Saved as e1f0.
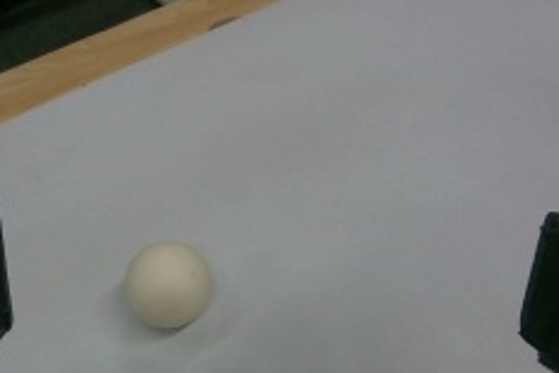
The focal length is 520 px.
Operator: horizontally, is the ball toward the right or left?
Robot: left
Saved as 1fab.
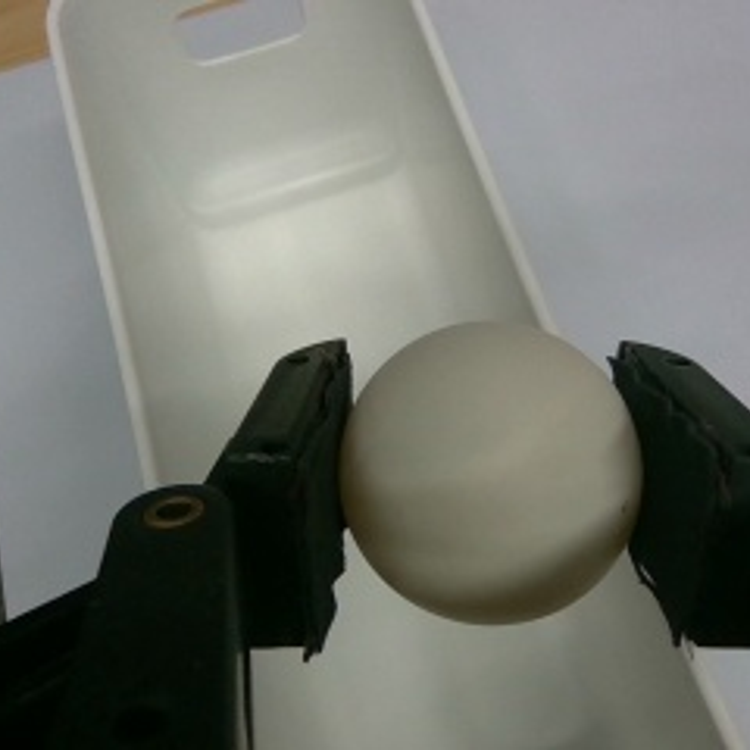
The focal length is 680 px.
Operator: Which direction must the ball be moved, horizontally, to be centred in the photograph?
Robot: left
